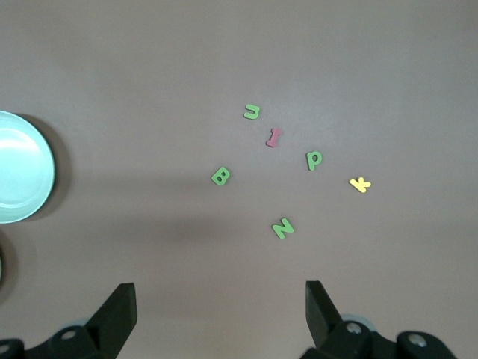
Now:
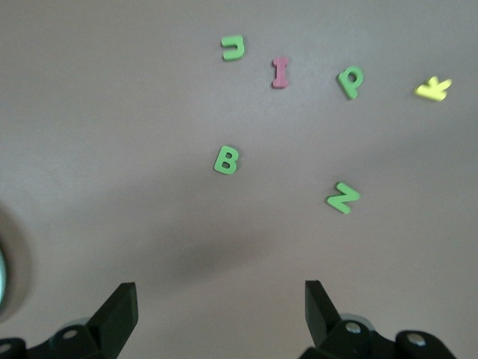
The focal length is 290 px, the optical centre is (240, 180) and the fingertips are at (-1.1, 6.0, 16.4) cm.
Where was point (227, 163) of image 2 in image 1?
[221, 178]
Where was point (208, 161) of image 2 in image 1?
[209, 172]
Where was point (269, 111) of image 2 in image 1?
[258, 157]
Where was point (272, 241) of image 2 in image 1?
[228, 238]
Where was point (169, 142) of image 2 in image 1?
[190, 151]
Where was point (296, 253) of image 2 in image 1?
[241, 253]
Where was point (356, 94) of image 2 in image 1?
[314, 168]
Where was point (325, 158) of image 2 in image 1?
[281, 199]
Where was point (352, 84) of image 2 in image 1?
[313, 161]
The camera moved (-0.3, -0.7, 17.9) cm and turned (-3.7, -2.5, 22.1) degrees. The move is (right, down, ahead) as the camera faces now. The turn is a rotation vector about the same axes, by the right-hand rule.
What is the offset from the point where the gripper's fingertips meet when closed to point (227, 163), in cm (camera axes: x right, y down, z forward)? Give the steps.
Match in image 1: (221, 178)
Lens distortion: small
Corrected for the turn = (221, 178) rotated by (3.7, 2.5, -22.1) degrees = (230, 165)
Disparity in x = 230 - 227 = 3 px, too small to triangulate
Depth by eye ≈ 34.4 cm
Right of the camera = (x - centre x) · depth / focal length = (227 - 240) · 34.4 / 290 = -1.5 cm
Down from the camera = (y - centre y) · depth / focal length = (163 - 180) · 34.4 / 290 = -2.0 cm
From the fingertips = (right, down, depth) - fingertips = (-1.5, -2.0, 34.4) - (-1.1, 6.0, 16.4) = (-0.4, -8.0, 18.0) cm
Between the fingers? no
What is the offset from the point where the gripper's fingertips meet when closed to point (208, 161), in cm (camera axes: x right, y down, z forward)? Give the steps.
Match in image 1: (209, 172)
Lens distortion: small
Corrected for the turn = (209, 172) rotated by (3.7, 2.5, -22.1) degrees = (217, 164)
Disparity in x = 217 - 208 = 9 px, too small to triangulate
Depth by eye ≈ 34.6 cm
Right of the camera = (x - centre x) · depth / focal length = (208 - 240) · 34.6 / 290 = -3.8 cm
Down from the camera = (y - centre y) · depth / focal length = (161 - 180) · 34.6 / 290 = -2.3 cm
From the fingertips = (right, down, depth) - fingertips = (-3.8, -2.3, 34.6) - (-1.1, 6.0, 16.4) = (-2.7, -8.3, 18.2) cm
Between the fingers? no
